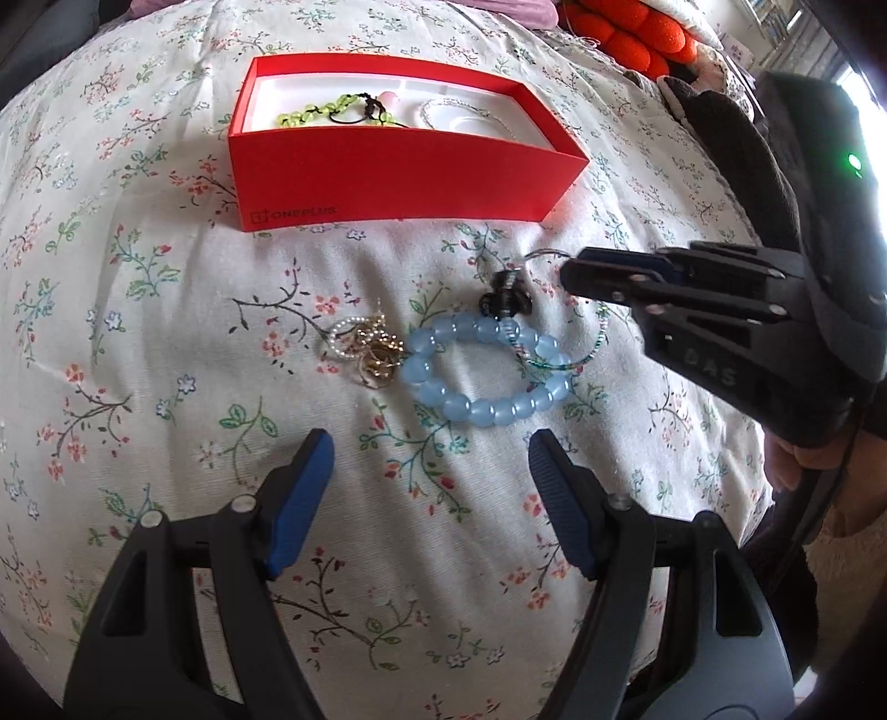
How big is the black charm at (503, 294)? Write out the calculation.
Physical size ≈ 2.2 cm
Endpoints: (499, 271), (508, 317)
Size in pixels = √((508 − 499)² + (317 − 271)²) = 47 px
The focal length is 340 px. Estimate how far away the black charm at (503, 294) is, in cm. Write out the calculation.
Distance from the camera = focal length × physical size ÷ size in pixels = 340 × 2.2 ÷ 47 = 15.9 cm
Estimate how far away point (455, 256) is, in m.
0.163
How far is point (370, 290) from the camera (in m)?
0.144
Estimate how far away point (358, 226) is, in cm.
15.4
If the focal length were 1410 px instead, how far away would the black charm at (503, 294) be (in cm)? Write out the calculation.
Distance from the camera = focal length × physical size ÷ size in pixels = 1410 × 2.2 ÷ 47 = 66.0 cm
